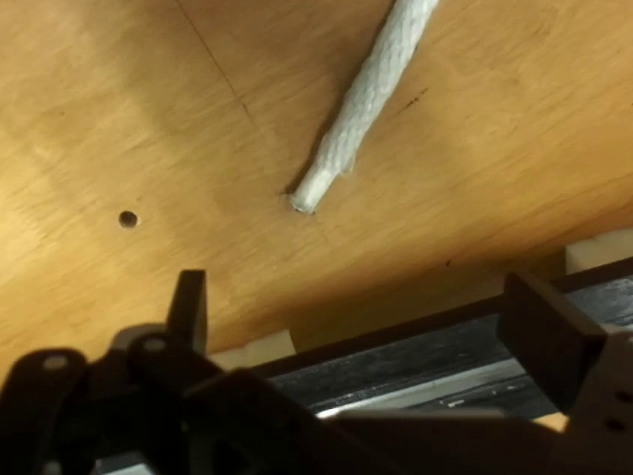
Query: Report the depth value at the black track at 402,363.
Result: 10.4 inches
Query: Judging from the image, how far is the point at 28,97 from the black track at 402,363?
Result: 8.4 inches
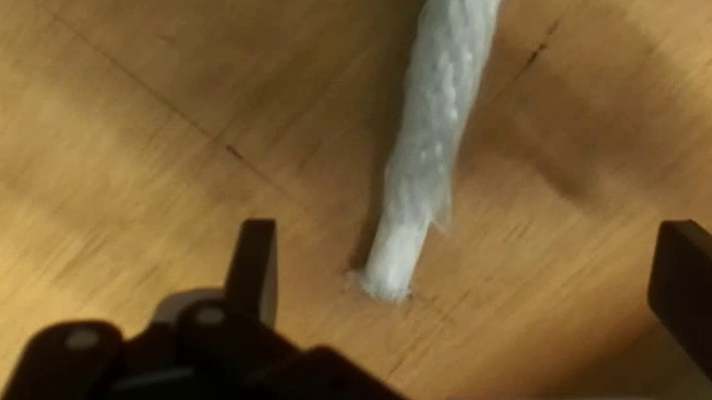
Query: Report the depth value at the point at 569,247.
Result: 7.9 inches
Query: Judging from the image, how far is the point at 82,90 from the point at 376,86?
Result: 2.9 inches
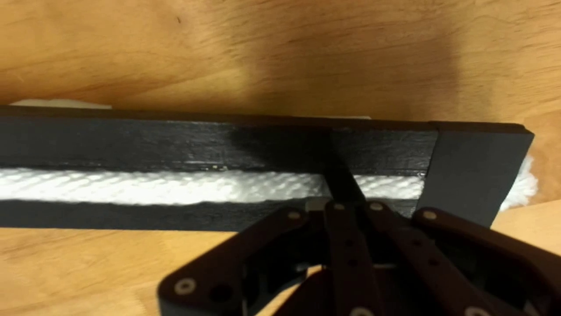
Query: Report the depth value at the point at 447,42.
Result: 7.4 inches
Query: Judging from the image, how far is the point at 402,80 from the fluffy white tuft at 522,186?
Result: 5.0 inches
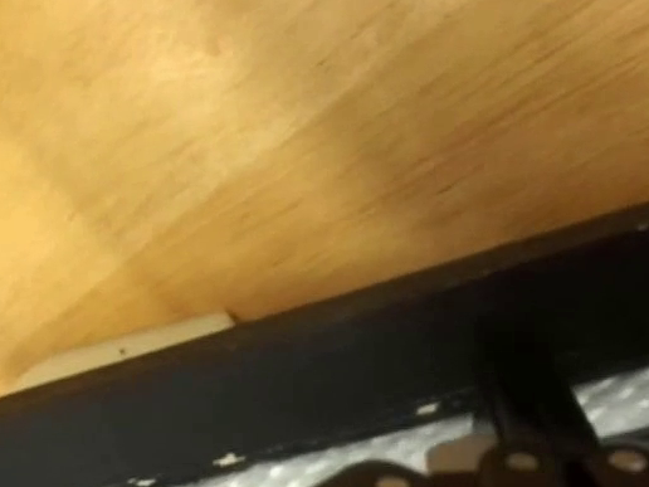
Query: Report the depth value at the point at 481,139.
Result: 8.6 inches
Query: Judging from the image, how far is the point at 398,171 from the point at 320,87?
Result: 1.1 inches
